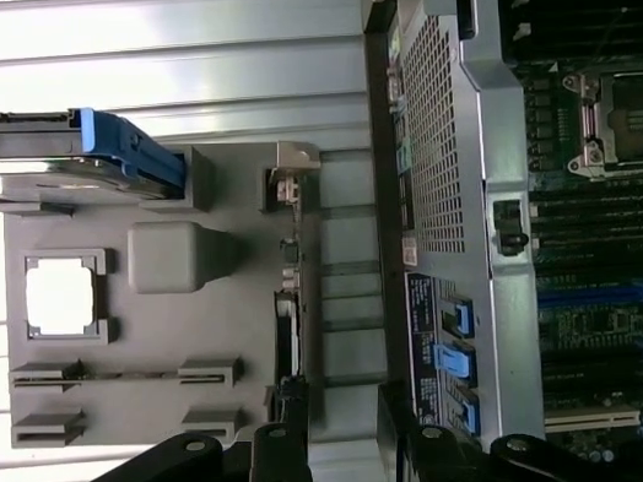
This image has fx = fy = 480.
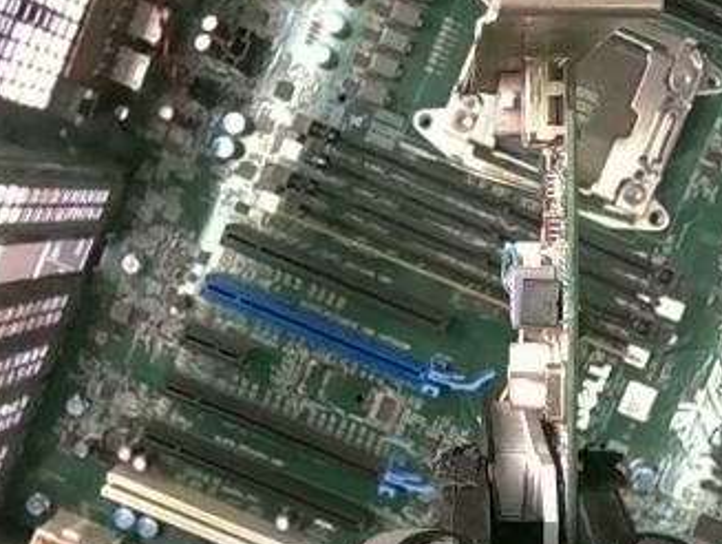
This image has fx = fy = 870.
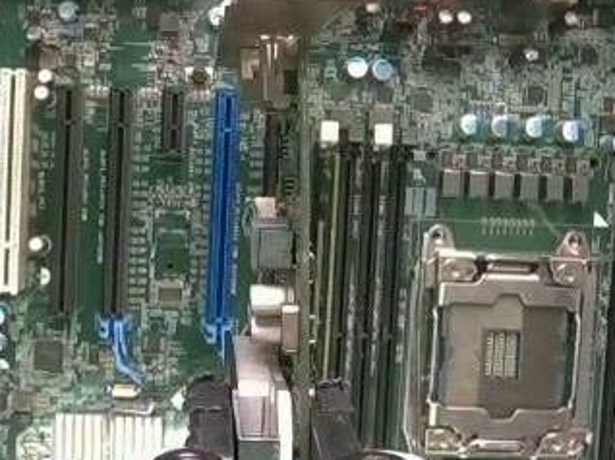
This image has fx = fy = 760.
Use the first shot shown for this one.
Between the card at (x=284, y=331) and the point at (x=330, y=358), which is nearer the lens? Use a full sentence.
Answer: Looking at the point at (x=330, y=358) and the card at (x=284, y=331), what sits nearer the lens is the card at (x=284, y=331).
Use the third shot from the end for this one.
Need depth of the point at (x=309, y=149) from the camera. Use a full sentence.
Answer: Looking through the camera, the point at (x=309, y=149) is about 33.5 cm away.
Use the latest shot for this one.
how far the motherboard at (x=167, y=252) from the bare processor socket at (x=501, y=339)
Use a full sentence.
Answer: The distance separating the motherboard at (x=167, y=252) and the bare processor socket at (x=501, y=339) is roughly 13.9 cm.
